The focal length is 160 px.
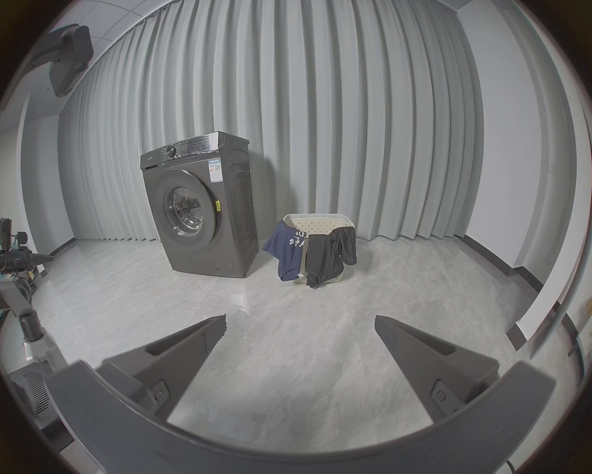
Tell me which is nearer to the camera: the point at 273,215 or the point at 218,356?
the point at 218,356

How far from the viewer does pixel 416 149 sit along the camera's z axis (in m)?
1.064

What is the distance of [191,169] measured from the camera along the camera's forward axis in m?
0.687

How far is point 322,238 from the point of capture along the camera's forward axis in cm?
78.1

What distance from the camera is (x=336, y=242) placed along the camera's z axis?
0.771 m

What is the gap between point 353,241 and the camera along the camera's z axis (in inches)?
29.70

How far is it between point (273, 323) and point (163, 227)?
2.853 ft

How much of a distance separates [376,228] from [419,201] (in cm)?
47.7

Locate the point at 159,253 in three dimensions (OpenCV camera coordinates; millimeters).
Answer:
(-1339, 162, 1273)

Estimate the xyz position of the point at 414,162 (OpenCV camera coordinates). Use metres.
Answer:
(1.021, -0.639, 1.118)

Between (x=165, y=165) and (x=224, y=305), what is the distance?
0.825 metres

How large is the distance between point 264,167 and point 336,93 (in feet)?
2.612

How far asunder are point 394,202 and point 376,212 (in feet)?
0.643

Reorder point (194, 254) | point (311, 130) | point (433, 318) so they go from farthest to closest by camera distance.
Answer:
point (311, 130)
point (194, 254)
point (433, 318)

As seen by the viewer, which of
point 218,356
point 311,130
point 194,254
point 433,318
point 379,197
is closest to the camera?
point 218,356

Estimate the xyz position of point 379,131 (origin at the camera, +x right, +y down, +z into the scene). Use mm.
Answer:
(628, -800, 1005)

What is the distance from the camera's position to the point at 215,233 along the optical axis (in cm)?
83.8

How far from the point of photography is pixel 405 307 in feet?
2.356

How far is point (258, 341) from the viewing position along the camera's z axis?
607 millimetres

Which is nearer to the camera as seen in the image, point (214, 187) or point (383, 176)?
point (214, 187)

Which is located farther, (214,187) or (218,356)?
(214,187)

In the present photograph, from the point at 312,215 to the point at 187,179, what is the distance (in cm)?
73.4

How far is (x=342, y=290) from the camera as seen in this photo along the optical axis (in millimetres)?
872
